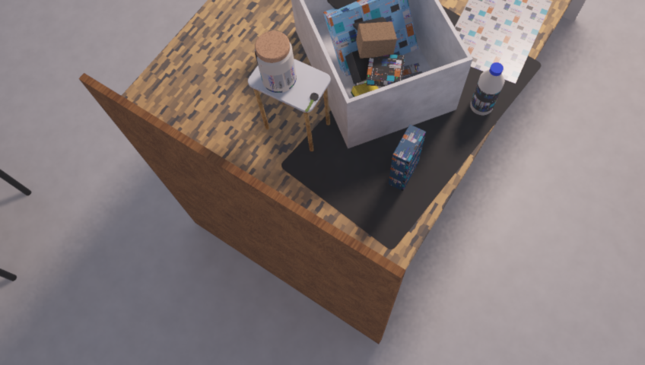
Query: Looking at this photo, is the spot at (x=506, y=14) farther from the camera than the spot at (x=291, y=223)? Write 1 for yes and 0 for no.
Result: 1
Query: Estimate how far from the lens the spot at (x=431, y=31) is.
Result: roughly 1.39 metres
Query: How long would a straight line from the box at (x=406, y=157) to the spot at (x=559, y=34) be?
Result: roughly 1.82 metres
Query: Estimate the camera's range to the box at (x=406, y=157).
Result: roughly 1.21 metres
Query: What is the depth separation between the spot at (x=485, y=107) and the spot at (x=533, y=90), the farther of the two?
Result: roughly 1.13 metres
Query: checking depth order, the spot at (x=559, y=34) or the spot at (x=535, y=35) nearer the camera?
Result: the spot at (x=535, y=35)
